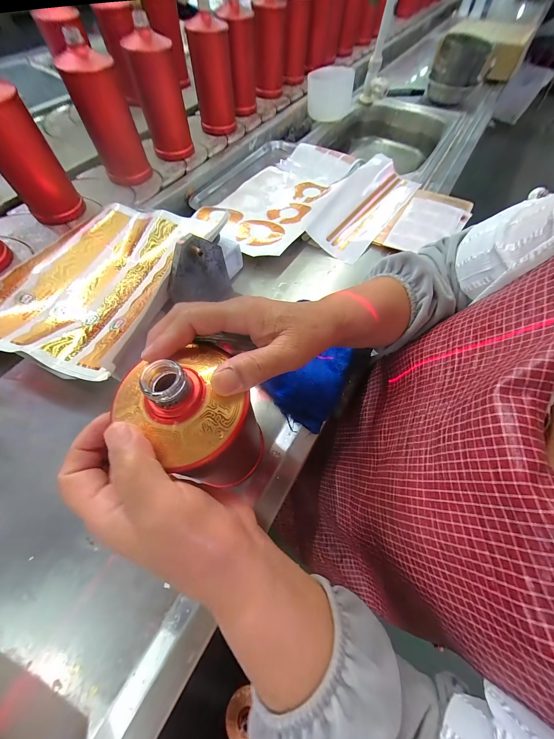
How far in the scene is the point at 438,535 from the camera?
18.4 cm

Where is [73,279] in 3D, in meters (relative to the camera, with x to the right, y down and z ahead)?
(-0.299, -0.132, 0.373)

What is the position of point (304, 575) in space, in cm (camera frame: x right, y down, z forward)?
(2.0, 15.0, 18.5)

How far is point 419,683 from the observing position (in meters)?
0.175

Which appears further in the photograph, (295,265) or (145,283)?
(295,265)

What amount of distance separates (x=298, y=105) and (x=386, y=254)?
0.684 metres

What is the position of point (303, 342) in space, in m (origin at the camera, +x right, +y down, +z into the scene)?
(0.018, -0.019, 0.174)

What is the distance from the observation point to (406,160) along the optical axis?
0.843 meters

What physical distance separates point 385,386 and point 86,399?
1.239 ft

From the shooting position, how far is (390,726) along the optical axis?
0.426 ft

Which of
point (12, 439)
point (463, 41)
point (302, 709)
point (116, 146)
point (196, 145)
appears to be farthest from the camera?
point (463, 41)

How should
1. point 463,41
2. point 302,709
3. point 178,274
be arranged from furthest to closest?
point 463,41
point 178,274
point 302,709

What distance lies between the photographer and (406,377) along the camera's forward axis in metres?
0.265

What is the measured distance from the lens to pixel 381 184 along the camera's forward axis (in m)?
0.564

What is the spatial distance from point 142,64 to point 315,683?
0.852 meters

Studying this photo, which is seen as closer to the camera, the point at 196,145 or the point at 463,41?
the point at 196,145

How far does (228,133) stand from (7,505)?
0.865m

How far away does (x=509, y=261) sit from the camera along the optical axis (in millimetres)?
206

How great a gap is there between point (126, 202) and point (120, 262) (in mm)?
236

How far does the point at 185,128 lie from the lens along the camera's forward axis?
1.829 ft

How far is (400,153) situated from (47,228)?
39.68 inches

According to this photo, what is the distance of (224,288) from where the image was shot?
38.9 cm

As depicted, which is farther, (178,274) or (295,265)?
(295,265)
